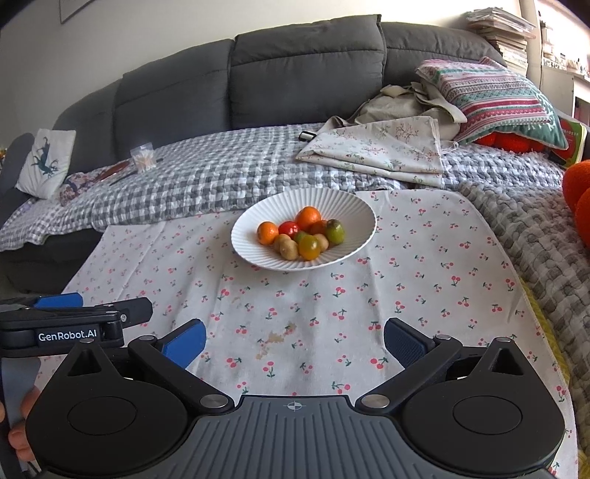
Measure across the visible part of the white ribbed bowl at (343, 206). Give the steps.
Physical size ~ 21.4 cm
Edges: (231, 239), (375, 219)
Apparent size = sqrt((375 - 231)**2 + (239 - 219)**2) = 145 px
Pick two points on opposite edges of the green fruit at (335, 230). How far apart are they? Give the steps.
Physical size ~ 3.5 cm
Edges: (335, 219), (335, 244)
Apparent size = 244 - 219 = 25 px
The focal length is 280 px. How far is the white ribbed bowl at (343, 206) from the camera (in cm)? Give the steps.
Distance = focal length * physical size / apparent size = 280 * 21.4 / 145 = 41.3 cm
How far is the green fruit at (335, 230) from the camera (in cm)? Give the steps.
Distance = focal length * physical size / apparent size = 280 * 3.5 / 25 = 39.2 cm
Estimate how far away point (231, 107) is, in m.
0.944
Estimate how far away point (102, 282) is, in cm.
42.8
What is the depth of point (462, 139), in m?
0.538
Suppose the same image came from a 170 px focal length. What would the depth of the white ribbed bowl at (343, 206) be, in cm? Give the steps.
Distance = focal length * physical size / apparent size = 170 * 21.4 / 145 = 25.1 cm
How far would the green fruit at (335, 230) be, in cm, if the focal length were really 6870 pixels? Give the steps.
Distance = focal length * physical size / apparent size = 6870 * 3.5 / 25 = 961.8 cm
